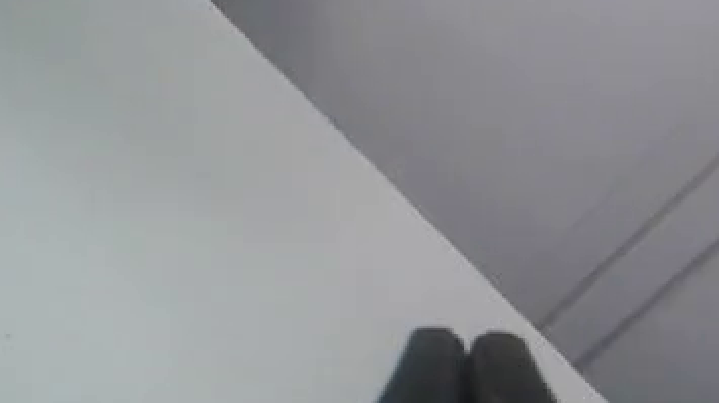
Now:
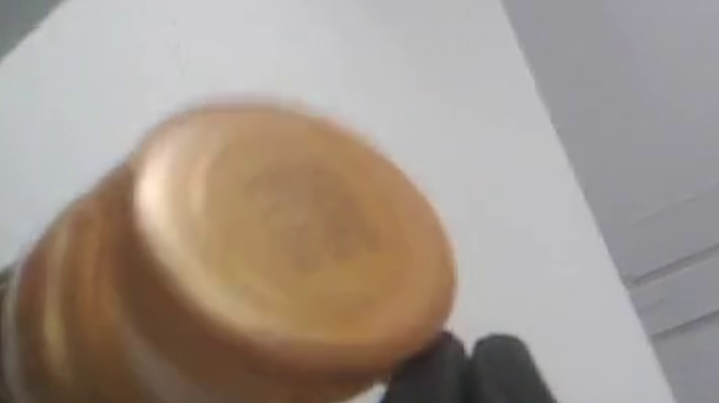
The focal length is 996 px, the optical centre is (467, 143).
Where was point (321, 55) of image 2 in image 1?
[135, 266]
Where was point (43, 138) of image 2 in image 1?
out of view
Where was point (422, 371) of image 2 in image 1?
on the gripper
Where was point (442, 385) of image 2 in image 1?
on the gripper
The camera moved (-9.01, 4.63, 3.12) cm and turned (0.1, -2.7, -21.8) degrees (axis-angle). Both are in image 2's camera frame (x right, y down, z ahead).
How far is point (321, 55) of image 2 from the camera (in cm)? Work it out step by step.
Match in image 1: (135, 266)
Lens distortion: small
Without the rotation = (135, 266) rotated by (-0.1, 2.7, 21.8) degrees = (164, 144)
Shift in x = 164 − 321 = -157 px
Pixels from centre = 164 − 467 = -303 px
Depth = (focal length × move right − pixels from centre × move ahead) ÷ shift = (996 × (-9.01) − (-303) × 3.12) ÷ (-157) = (-8973.96 − (-945.36)) ÷ (-157) = -8028.6 ÷ (-157) = 51.1 cm
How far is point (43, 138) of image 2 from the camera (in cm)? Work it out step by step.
Match in image 1: out of view, so can't triangulate
Depth ≈ 37.4 cm
